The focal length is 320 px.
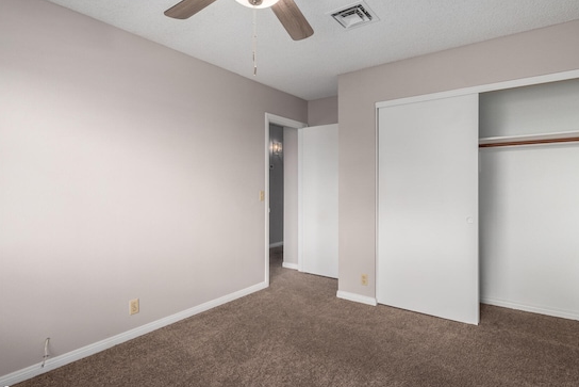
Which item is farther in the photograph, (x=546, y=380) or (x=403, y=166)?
(x=403, y=166)

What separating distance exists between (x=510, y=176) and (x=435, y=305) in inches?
59.2

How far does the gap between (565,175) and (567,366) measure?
170 cm

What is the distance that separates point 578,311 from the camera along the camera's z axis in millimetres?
3107

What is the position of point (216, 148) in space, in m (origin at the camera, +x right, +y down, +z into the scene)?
(-0.77, -0.47, 3.36)

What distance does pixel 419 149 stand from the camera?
3.21 meters

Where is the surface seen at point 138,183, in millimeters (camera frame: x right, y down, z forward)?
(-1274, -83, 2687)

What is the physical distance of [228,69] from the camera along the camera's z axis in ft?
11.3

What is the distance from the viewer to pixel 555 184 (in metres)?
3.18

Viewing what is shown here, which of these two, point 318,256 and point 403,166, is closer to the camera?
point 403,166

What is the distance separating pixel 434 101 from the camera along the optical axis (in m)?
3.12

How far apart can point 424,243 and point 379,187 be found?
2.30 feet

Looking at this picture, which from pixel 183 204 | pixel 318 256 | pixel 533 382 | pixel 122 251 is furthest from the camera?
pixel 318 256

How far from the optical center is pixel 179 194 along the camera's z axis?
3012 millimetres

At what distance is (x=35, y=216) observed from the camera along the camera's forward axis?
2.10 meters

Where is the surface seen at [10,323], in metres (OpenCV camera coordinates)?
(-1.76, 0.82, 2.00)

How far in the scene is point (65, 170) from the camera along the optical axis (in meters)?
2.23

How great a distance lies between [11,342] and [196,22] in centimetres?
253

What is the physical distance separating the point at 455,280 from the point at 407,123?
1.56 m

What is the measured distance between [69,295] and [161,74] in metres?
1.93

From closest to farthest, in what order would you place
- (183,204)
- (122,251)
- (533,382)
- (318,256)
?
(533,382) < (122,251) < (183,204) < (318,256)

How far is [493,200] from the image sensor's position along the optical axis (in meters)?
3.45
